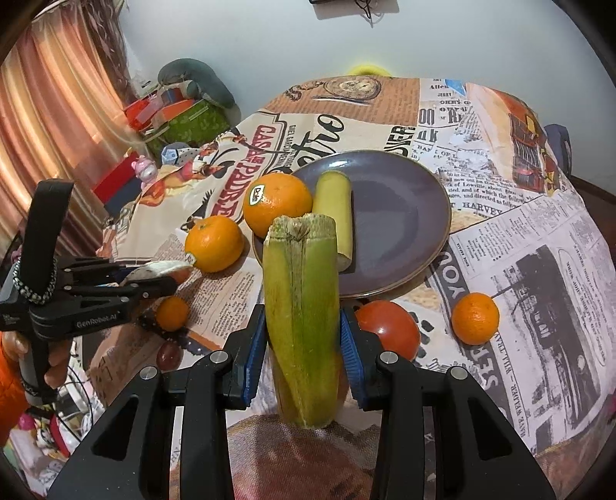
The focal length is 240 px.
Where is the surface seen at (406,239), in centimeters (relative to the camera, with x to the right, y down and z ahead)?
(9.0, -1.3, 19.0)

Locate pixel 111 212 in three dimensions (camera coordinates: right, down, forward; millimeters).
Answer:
(-837, -188, 796)

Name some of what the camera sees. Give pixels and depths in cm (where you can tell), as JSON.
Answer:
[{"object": "dark grape", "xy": [168, 356], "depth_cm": 16.8}, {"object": "red tomato", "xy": [389, 327], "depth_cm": 12.2}, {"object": "loose orange", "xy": [214, 244], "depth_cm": 21.1}, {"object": "newspaper-print tablecloth", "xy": [520, 250]}, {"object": "dark purple plate", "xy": [404, 231], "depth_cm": 19.6}]

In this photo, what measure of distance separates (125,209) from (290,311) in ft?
3.29

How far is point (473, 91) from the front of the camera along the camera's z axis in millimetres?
301

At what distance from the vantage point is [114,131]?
3.540 ft

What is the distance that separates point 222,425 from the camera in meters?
0.05

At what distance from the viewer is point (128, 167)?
0.77m

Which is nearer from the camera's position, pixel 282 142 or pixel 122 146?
pixel 282 142

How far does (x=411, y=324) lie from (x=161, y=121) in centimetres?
156.1

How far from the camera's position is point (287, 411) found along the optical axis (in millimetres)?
97

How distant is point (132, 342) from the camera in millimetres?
189

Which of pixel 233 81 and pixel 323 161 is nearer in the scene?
pixel 323 161

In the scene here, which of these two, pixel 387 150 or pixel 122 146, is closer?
pixel 387 150

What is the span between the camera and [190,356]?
0.581 feet

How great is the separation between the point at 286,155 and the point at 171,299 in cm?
28.3

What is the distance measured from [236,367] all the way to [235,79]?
1634 millimetres

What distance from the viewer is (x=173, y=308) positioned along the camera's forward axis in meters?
0.19
